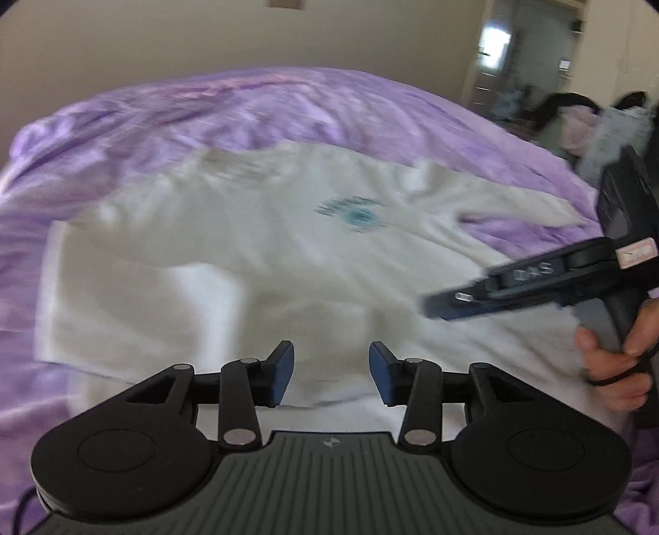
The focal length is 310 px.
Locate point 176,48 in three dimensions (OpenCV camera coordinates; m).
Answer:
(-0.862, -1.264, 1.201)

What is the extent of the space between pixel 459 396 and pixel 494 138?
92.0 centimetres

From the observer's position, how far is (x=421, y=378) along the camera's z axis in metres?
0.09

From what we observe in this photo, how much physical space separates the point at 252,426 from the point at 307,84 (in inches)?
43.98

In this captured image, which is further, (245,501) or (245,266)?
(245,266)

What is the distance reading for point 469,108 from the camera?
2390 millimetres

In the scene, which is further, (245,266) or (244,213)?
(244,213)

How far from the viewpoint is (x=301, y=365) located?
24.2 cm

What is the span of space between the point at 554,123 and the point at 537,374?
1907 mm

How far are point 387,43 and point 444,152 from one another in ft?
6.05

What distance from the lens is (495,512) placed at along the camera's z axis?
0.120 feet

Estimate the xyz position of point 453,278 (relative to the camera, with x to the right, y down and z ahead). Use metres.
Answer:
(0.145, 0.005, 0.342)

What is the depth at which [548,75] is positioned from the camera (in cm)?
225.9

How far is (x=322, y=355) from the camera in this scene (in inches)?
9.83

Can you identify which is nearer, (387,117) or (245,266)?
(245,266)

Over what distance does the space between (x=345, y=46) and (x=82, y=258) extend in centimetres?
213.7

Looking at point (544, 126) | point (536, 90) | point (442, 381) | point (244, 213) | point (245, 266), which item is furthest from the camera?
point (536, 90)

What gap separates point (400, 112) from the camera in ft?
2.48

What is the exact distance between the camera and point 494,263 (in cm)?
36.5

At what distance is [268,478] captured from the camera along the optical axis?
0.158 ft

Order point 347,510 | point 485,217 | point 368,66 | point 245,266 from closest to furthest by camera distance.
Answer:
point 347,510, point 245,266, point 485,217, point 368,66

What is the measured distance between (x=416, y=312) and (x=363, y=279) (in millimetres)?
69

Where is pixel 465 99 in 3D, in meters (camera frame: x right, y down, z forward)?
(1.253, -1.637, 2.322)
